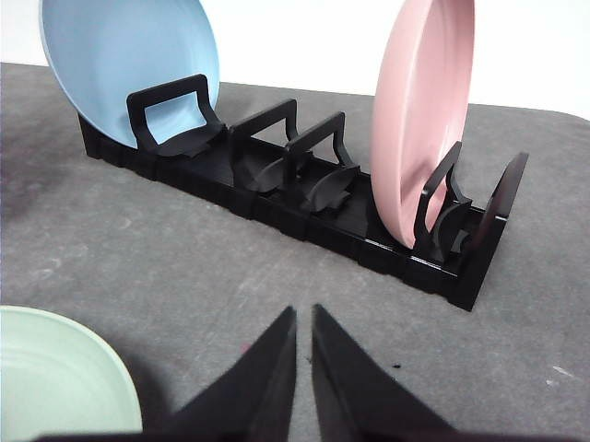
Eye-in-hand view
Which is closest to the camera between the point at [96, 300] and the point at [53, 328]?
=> the point at [53, 328]
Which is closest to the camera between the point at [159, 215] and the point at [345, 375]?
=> the point at [345, 375]
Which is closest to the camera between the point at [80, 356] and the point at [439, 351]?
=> the point at [80, 356]
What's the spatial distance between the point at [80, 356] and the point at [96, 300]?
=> 6.2 cm
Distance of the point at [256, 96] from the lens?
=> 64.4 cm
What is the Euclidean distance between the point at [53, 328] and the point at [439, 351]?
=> 22.5 cm
